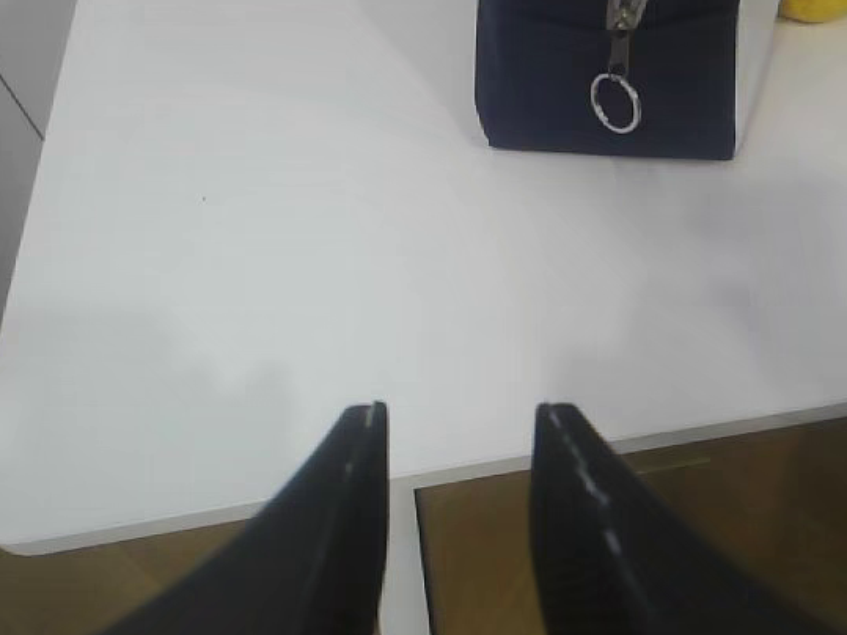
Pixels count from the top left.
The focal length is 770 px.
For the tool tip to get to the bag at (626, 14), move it 7.7 centimetres to the right, 5.1 centimetres up and 27.0 centimetres forward.
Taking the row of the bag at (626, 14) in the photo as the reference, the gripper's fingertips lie below it.
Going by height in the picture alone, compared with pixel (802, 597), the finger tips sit higher.
